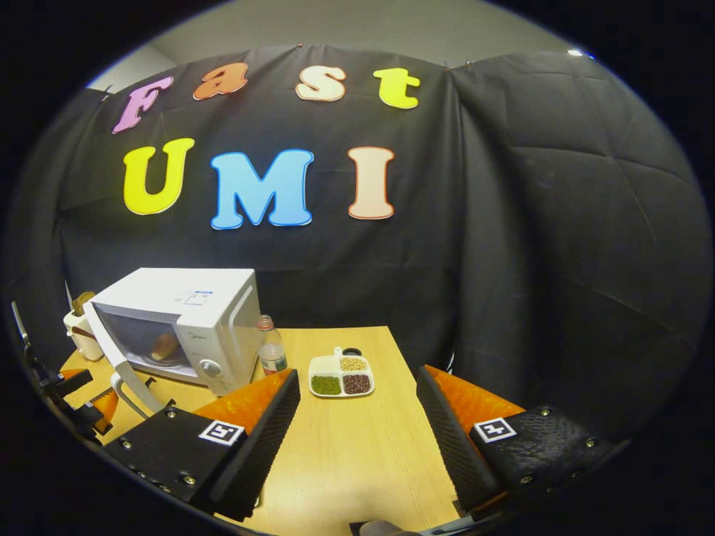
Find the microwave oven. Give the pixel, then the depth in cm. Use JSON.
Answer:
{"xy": [176, 324], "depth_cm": 30.8}

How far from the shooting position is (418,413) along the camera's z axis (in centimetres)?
39.8

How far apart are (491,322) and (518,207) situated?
41.0cm

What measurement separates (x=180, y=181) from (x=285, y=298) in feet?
2.05

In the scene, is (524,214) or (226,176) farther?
(226,176)

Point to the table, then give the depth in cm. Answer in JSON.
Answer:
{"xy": [355, 447], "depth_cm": 31.6}

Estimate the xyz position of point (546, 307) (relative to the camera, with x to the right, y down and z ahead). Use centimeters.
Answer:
(50.7, 11.5, 48.5)

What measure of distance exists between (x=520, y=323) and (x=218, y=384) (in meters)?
0.79

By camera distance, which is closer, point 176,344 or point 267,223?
point 176,344

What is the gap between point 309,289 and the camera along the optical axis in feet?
2.69

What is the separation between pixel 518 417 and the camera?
60mm

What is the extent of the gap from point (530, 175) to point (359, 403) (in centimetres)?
76.9

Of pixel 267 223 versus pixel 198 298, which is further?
pixel 267 223

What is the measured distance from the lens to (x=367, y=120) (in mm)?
708

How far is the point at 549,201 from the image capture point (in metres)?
0.43

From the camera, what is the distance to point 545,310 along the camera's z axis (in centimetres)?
48.7

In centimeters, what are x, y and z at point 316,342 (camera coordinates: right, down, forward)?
(-12.0, 24.4, 65.5)

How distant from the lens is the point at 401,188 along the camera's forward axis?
0.80 metres

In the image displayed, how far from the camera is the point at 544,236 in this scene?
47.3cm
